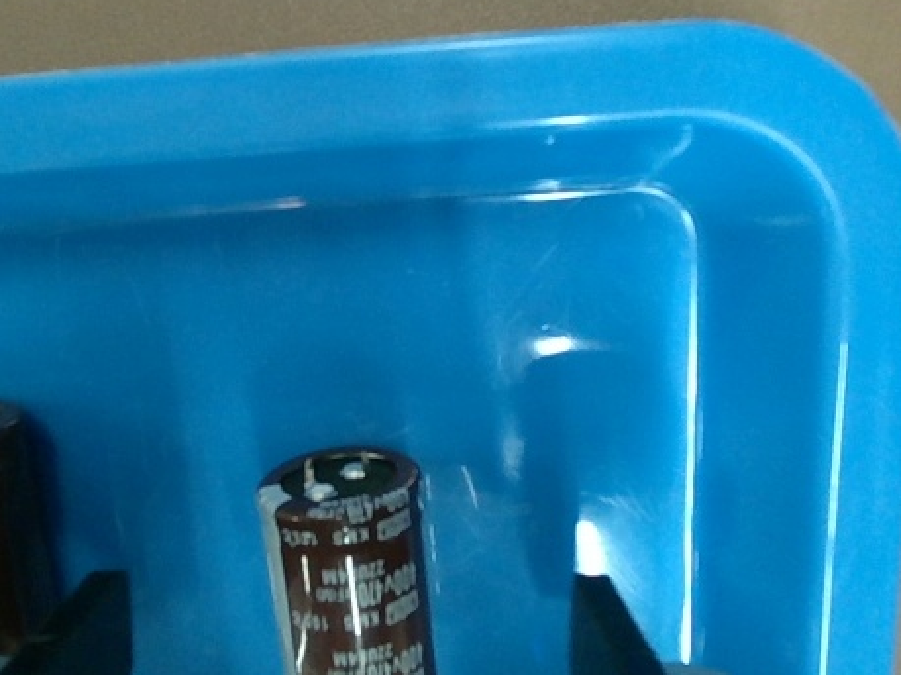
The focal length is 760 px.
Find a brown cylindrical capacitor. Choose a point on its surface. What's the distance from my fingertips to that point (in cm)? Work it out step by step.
Where the fingertips would meet: at (351, 615), depth ≈ 16.4 cm
Brown cylindrical capacitor: at (348, 597), depth ≈ 13.1 cm
Ahead = object depth - fingertip depth = 13.1 - 16.4 = -3.3 cm
Right of the fingertips ≈ 0.2 cm
Down from the fingertips ≈ -1.6 cm
Total distance = √(ahead² + right² + down²) = √((-3.3)² + 0.2² + (-1.6)²) = 3.7 cm
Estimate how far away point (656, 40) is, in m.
0.11
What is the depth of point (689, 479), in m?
0.15
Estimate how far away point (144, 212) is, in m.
0.14
